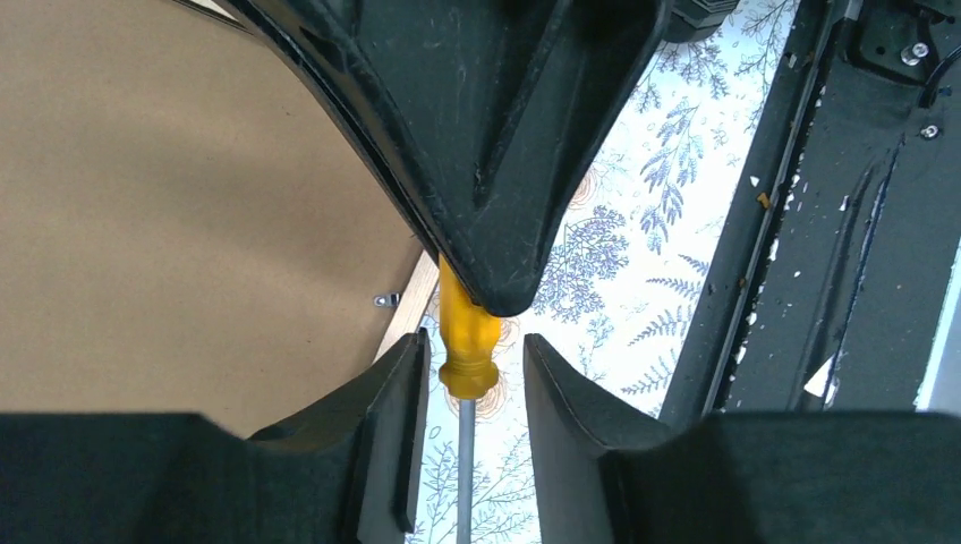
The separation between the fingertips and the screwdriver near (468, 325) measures 2 cm.
